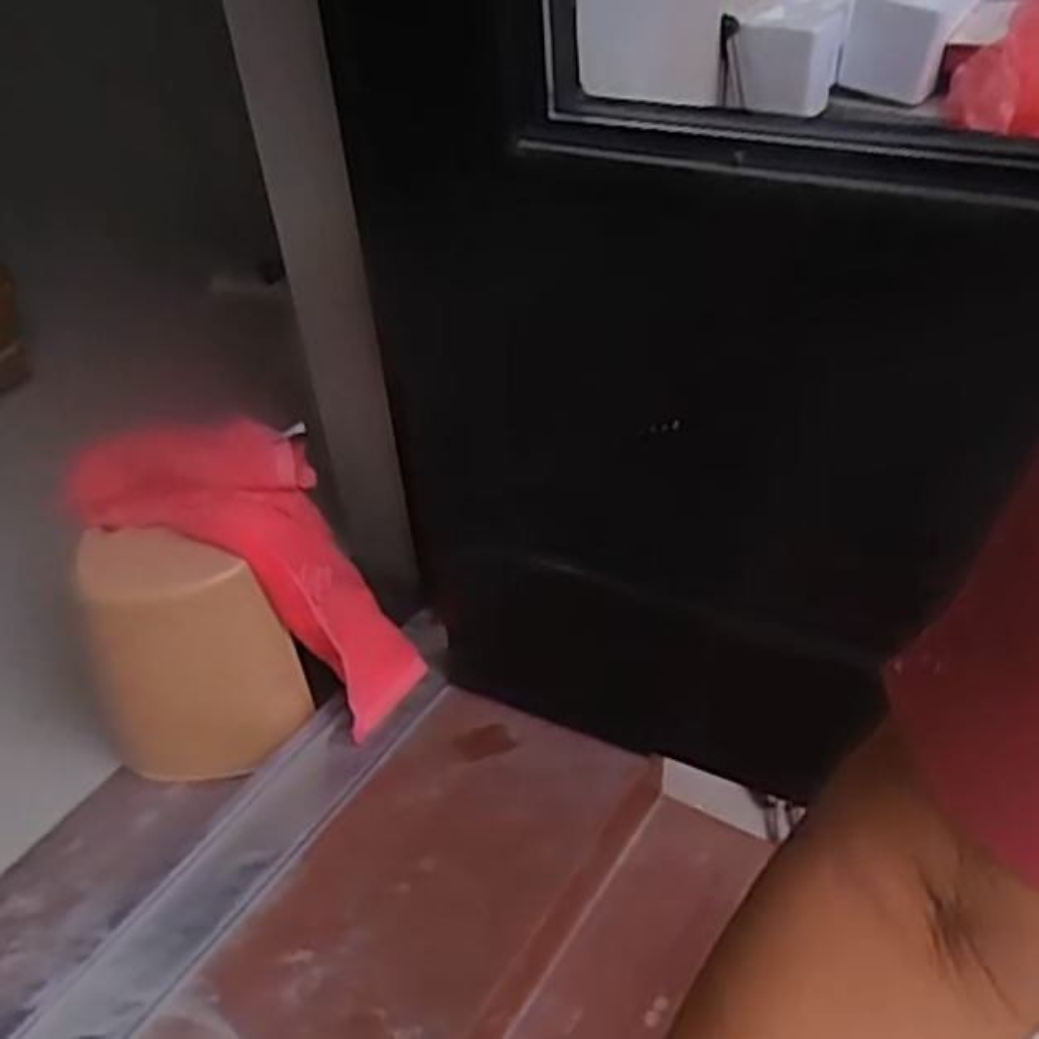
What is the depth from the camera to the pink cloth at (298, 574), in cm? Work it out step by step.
Edges: (98, 443), (409, 691)
Real size across the line of sight ≈ 45.0 cm
Size in the image = √((409 − 98)² + (691 − 443)²) = 398 px
Focal length ≈ 1050 px
Depth = focal length × real size ÷ size in the image = 1050 × 45.0 ÷ 398 = 118.7 cm
